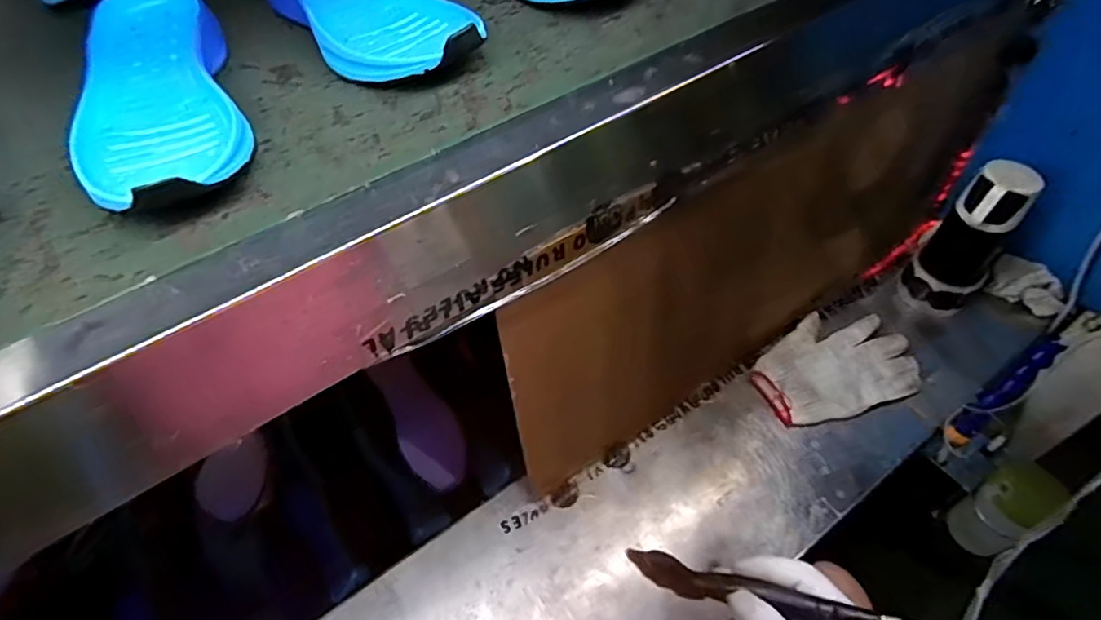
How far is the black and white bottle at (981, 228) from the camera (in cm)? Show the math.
Edge pixels: (1026, 164), (917, 308)
True span ≈ 21.5 cm
Span in the image = √((1026 - 917)² + (308 - 164)²) = 181 px
Focal length ≈ 590 px
Depth = focal length × true span / span in the image = 590 × 21.5 / 181 = 70.1 cm
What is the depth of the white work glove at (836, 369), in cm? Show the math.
Edge pixels: (749, 373), (920, 372)
True span ≈ 20.6 cm
Span in the image = √((920 - 749)² + (373 - 372)²) = 171 px
Depth = focal length × true span / span in the image = 590 × 20.6 / 171 = 71.1 cm
